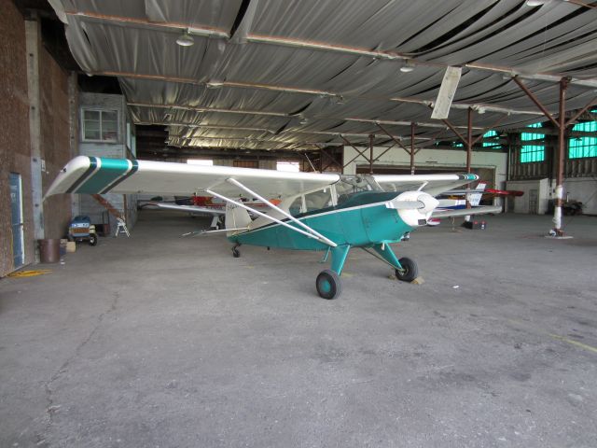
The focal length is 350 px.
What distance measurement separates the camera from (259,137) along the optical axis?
71.4 feet

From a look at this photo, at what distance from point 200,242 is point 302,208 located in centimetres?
629

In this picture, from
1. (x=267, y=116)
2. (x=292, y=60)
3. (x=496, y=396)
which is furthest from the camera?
(x=267, y=116)

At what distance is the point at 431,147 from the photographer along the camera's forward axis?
2730 centimetres

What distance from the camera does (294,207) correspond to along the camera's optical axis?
6559 millimetres

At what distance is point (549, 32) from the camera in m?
7.52

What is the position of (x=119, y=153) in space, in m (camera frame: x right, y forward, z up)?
(-6.38, 12.57, 2.51)

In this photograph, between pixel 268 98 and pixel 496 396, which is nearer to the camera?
pixel 496 396

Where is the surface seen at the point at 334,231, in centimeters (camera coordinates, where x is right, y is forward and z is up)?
(58, 565, -13)

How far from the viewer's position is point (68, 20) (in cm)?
676

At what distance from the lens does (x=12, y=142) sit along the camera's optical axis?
6.48 metres

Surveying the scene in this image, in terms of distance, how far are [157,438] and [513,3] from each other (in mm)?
8418

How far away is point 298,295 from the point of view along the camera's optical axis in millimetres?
5320

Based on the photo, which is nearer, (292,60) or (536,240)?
(292,60)

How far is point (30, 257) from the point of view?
7.41m

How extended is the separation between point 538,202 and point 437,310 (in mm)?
28651

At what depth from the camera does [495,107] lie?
47.9 feet

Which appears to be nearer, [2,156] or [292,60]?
[2,156]

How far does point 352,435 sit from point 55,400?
2.07 metres

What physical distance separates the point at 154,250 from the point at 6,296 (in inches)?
184

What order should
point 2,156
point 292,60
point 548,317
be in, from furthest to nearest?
point 292,60
point 2,156
point 548,317

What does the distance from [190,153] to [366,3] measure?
25.6 metres

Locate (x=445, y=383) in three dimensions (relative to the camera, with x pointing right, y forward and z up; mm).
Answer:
(1151, 2758, -1245)
